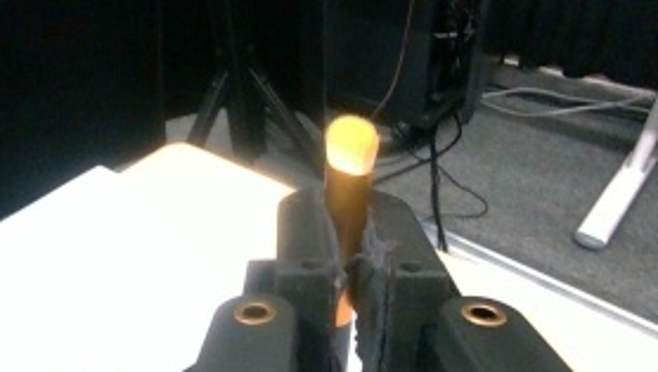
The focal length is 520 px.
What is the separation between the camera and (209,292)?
36.4 centimetres

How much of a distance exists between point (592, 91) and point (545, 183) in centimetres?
60.3

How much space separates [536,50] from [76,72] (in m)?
1.584

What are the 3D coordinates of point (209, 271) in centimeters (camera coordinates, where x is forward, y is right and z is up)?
(38.1, -9.1, -6.4)

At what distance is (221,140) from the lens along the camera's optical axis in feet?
5.345

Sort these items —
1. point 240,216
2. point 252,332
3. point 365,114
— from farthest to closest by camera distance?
1. point 365,114
2. point 240,216
3. point 252,332

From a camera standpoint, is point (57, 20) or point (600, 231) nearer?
point (57, 20)

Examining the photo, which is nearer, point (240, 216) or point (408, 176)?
point (240, 216)

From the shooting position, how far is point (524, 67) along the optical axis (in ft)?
6.615

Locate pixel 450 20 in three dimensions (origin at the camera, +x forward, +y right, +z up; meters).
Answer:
(1.524, 0.344, 0.472)

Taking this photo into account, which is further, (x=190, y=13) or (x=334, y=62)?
(x=334, y=62)

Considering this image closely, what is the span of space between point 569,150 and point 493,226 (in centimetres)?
45.0

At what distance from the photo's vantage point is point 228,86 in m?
1.436

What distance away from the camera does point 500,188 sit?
1.467 metres

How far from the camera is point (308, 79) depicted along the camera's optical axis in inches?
57.54

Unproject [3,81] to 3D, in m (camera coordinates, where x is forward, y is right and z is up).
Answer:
(0.980, -0.647, 0.208)

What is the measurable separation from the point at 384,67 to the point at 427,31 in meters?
0.157

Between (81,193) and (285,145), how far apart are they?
1.184m

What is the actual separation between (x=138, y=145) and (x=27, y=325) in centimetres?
102.8

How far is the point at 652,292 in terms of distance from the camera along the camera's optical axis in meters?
1.167

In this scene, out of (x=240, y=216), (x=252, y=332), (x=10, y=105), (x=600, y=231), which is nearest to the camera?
(x=252, y=332)

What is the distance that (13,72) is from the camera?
99.0 centimetres

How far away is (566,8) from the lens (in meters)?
1.850
